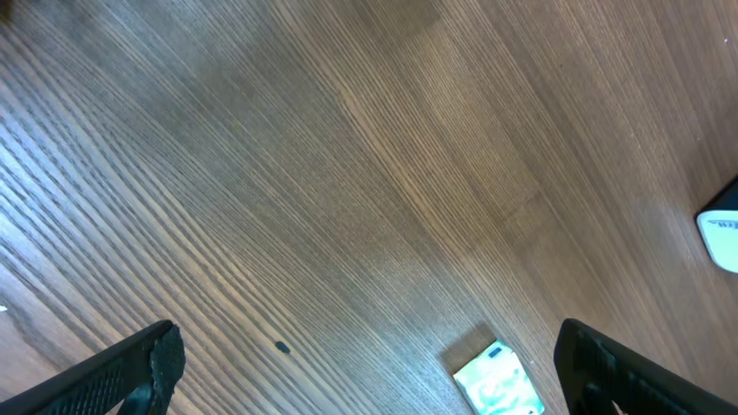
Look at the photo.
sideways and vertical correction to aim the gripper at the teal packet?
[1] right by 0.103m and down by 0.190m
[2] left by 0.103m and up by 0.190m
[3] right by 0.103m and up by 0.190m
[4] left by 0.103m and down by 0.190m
1
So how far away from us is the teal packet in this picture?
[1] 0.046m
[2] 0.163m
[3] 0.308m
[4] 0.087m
3
